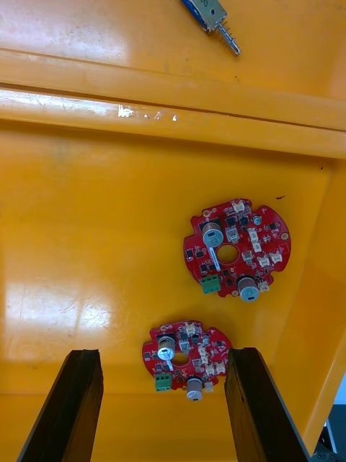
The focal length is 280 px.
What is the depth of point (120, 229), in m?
0.240
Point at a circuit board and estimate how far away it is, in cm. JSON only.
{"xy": [261, 242], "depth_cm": 24.0}
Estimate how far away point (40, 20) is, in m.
0.186
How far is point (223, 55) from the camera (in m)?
0.202
